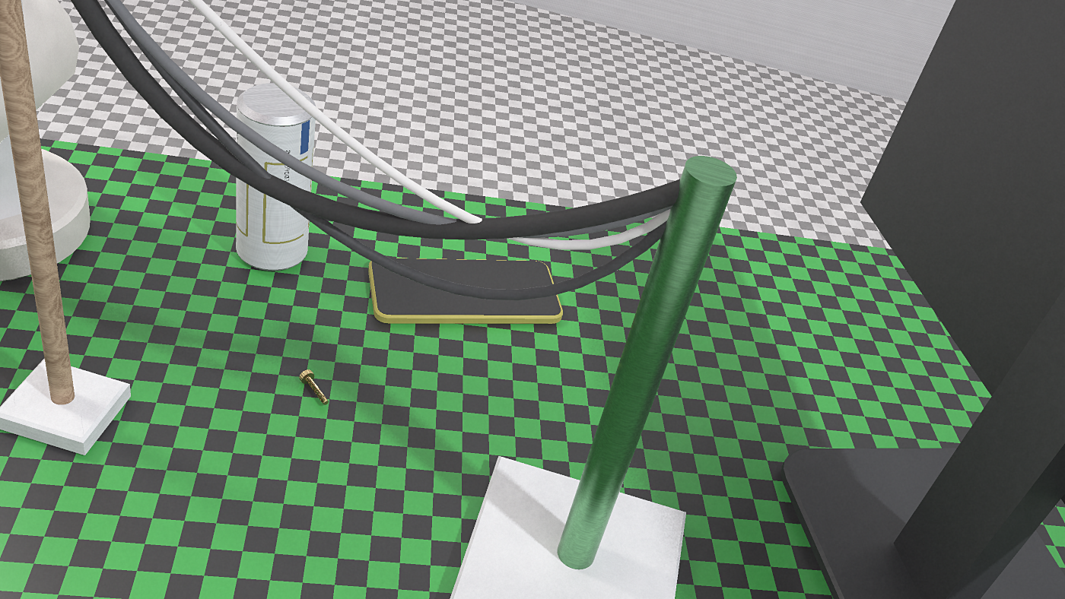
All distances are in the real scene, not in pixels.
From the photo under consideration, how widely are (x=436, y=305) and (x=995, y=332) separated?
0.380 m

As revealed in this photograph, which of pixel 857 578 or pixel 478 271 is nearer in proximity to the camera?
pixel 857 578

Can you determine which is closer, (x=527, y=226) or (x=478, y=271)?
(x=527, y=226)

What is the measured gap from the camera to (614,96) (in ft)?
8.817

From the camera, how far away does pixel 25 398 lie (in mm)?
624

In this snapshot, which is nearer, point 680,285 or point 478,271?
point 680,285

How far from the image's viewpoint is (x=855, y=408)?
2.566ft

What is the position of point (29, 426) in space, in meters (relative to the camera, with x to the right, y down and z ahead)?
(-0.298, 0.075, 0.612)

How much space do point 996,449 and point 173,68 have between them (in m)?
0.477

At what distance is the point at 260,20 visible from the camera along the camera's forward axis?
2643 mm

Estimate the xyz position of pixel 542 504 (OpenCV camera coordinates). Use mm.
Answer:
(6, 126, 637)

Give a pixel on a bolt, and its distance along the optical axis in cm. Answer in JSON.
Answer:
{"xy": [308, 379], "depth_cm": 69.1}

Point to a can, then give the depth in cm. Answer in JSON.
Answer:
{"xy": [257, 213], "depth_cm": 73.9}

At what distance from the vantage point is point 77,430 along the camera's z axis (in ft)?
2.013

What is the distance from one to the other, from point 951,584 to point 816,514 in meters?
0.094

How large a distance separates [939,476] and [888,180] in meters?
0.222

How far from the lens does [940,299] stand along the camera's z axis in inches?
26.60

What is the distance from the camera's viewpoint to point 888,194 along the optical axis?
73.7 cm

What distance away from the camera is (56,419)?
0.617 meters
